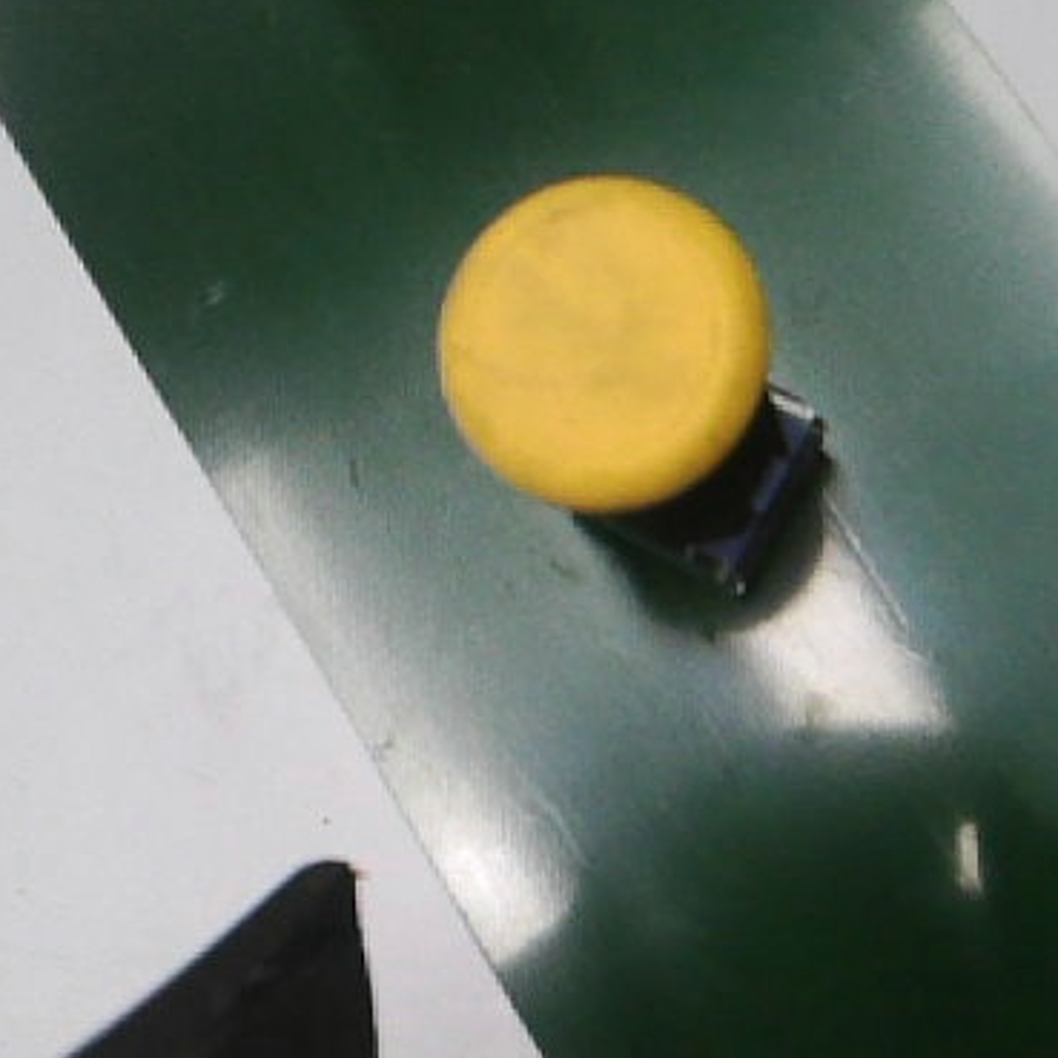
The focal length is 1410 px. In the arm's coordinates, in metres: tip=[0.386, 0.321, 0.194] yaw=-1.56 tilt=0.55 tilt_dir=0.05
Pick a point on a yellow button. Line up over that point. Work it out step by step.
Yellow button: at (603, 316)
Going straight down, the gripper lands at: (785, 904)
Error right in the picture ≈ -0.017 m
Error up in the picture ≈ 0.066 m
Picture right, in the arm's axes = (cos(yaw), sin(yaw)) = (cos(-1.56), sin(-1.56)) = (0.011, -1.000)
Picture up, in the arm's axes = (-sin(yaw), cos(yaw)) = (1.000, 0.011)
Move = error right * picture right + error up * picture up = -0.017 * (0.011, -1.000) + 0.066 * (1.000, 0.011) = (0.066, 0.018) m
New position = tip + move = (0.386, 0.321) + (0.066, 0.018) = (0.452, 0.339) m
Distance to move = sqrt(0.066^2 + 0.018^2) = 0.068 m
Lined up before moving (within 0.02 m)? 0.068 >= 0.02, so no
